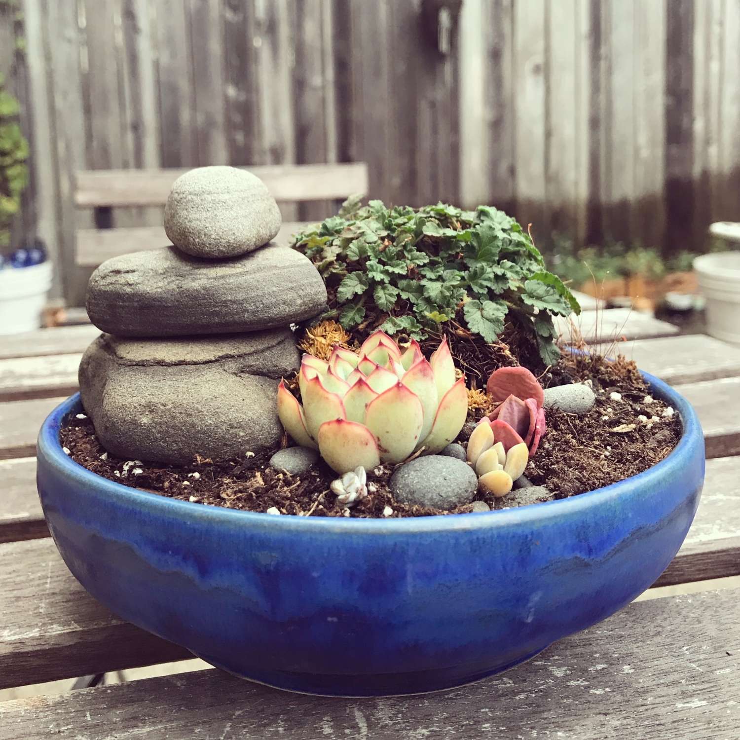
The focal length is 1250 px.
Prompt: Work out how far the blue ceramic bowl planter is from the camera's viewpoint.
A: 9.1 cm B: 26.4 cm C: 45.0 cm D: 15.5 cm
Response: C

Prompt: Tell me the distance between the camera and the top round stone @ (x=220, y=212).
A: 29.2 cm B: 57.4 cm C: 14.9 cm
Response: B

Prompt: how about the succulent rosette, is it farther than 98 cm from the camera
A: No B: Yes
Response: A

